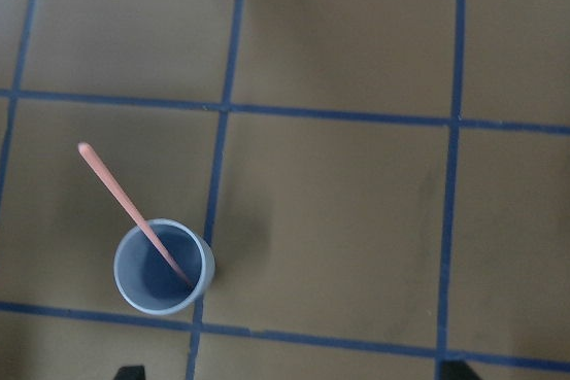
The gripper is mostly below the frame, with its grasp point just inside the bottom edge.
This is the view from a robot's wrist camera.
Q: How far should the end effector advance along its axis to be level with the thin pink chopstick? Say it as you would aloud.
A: twenty centimetres
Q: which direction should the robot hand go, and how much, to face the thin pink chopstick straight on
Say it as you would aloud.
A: left ten centimetres / up three centimetres
